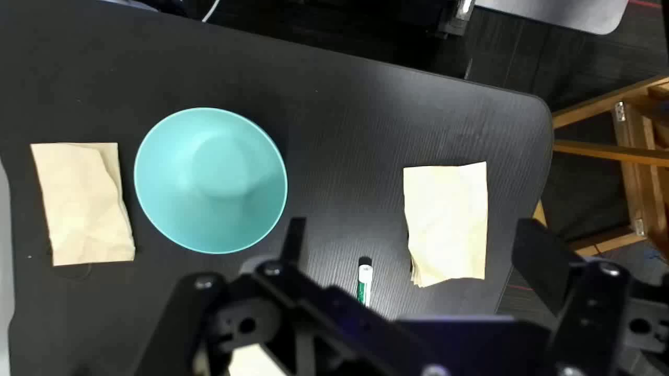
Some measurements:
[INFO] camera-to-beige napkin at x=77, y=166 distance: 48.8 centimetres.
[INFO] length estimate for the beige napkin at x=77, y=166: 16.2 centimetres.
[INFO] the bowl_width: 16.6 centimetres.
[INFO] the beige napkin at x=77, y=166 width estimate: 10.6 centimetres.
[INFO] sensor-to-green marker distance: 52.9 centimetres.
[INFO] the bowl observed depth: 48.9 centimetres.
